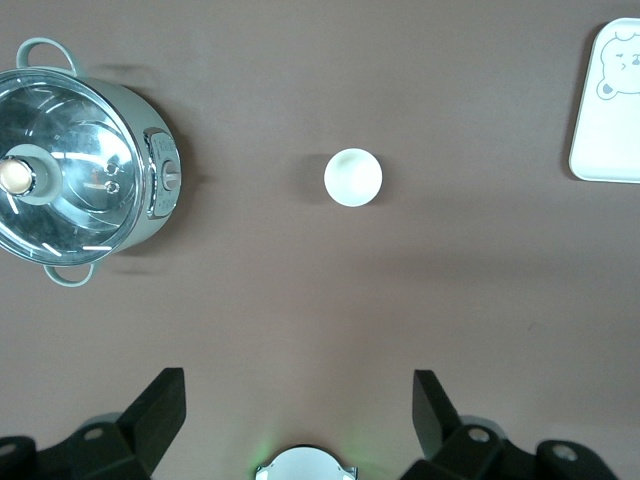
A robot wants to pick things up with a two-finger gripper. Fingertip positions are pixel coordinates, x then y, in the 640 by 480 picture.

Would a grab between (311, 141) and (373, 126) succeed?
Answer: No

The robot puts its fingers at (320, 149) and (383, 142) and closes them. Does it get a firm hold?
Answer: No

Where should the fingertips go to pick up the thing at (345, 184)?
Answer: [[326, 192], [378, 159]]

